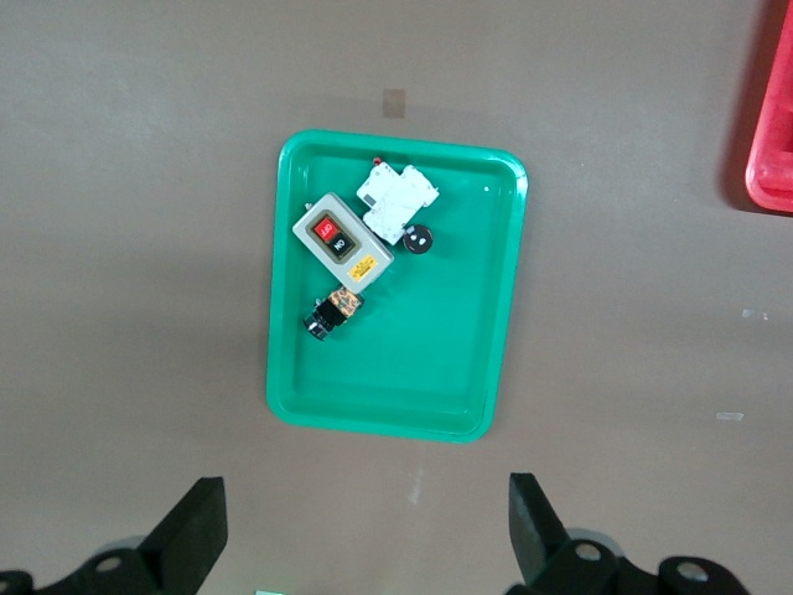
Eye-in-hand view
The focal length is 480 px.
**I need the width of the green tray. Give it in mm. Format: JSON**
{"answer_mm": 261}

